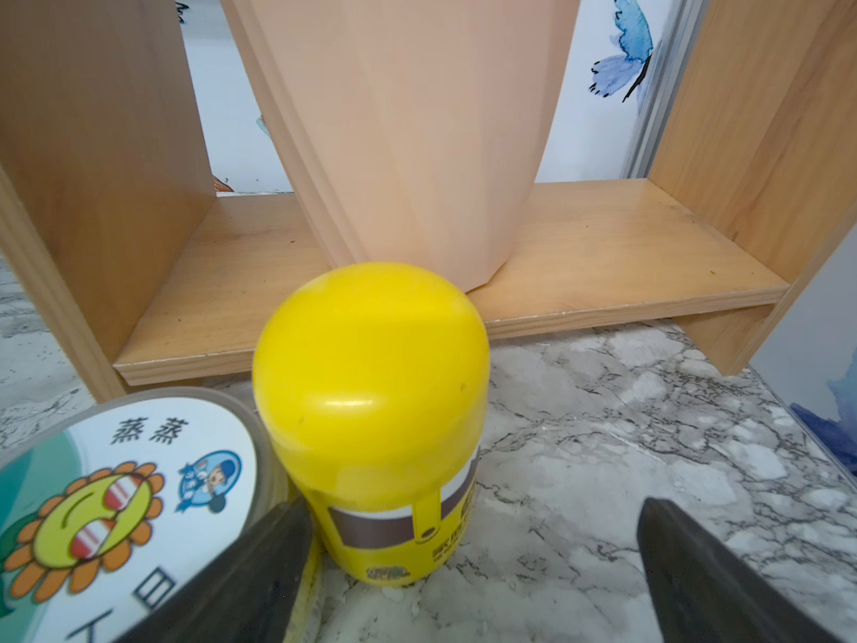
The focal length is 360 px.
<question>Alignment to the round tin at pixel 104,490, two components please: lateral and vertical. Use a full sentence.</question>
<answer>To point right at the round tin at pixel 104,490, I need to shift 9.9 cm to the left and 0.5 cm up.</answer>
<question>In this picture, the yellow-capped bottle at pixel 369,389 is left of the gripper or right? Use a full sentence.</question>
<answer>Relative to the gripper, the yellow-capped bottle at pixel 369,389 is on the left.</answer>
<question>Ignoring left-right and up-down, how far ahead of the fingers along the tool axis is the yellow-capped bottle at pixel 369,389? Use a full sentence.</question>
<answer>The along-axis distance from the fingertips to the yellow-capped bottle at pixel 369,389 works out to 1.1 cm.</answer>
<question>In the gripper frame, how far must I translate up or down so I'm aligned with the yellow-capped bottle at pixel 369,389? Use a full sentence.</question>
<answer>For the arm to point straight at the yellow-capped bottle at pixel 369,389, its up/down shift in the gripper's own frame is 3.3 cm up.</answer>
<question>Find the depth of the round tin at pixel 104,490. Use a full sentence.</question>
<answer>Measured from the camera, the round tin at pixel 104,490 is 9.8 cm away.</answer>
